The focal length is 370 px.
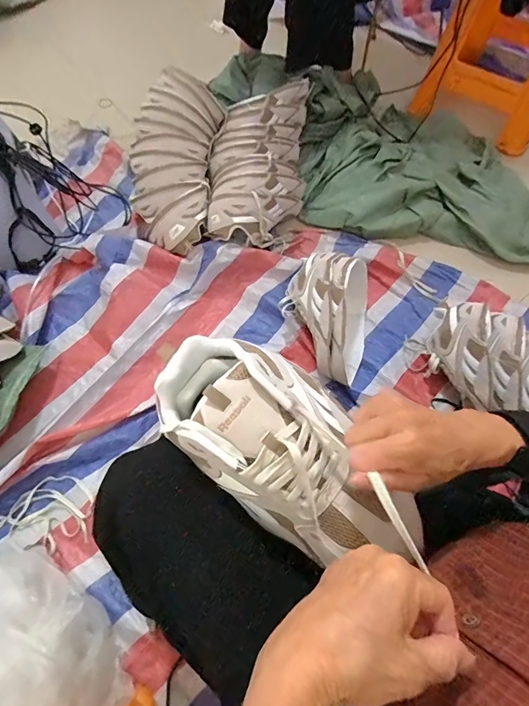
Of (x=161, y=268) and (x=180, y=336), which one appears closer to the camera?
(x=180, y=336)

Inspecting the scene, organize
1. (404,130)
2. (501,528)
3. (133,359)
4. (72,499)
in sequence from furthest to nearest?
1. (404,130)
2. (133,359)
3. (72,499)
4. (501,528)

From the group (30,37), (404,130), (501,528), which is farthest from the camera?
(30,37)

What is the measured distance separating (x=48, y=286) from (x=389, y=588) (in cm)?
88.6

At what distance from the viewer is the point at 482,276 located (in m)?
0.903

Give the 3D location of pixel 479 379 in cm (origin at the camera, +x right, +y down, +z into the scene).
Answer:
(38.9, 4.8, 67.1)

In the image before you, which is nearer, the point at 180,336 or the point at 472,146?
the point at 180,336

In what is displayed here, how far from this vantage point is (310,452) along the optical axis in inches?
12.80

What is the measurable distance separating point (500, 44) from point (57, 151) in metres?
1.348

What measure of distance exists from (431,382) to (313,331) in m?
0.268

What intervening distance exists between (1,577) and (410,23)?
6.179 feet

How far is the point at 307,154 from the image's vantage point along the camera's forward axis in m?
0.999

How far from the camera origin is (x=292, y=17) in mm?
1086

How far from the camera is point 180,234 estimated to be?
83.6 cm

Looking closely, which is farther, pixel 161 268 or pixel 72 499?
pixel 161 268

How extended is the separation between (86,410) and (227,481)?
0.493 meters

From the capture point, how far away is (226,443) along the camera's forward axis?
1.045 ft

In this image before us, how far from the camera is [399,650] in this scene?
19.0 cm

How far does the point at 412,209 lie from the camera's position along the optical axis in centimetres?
92.3

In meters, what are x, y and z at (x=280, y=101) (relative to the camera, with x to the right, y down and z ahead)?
(0.040, -0.615, 0.911)

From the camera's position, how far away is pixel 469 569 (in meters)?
0.301

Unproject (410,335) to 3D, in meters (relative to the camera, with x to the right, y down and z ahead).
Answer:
(0.324, -0.038, 0.823)

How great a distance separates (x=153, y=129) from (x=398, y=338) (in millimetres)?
729
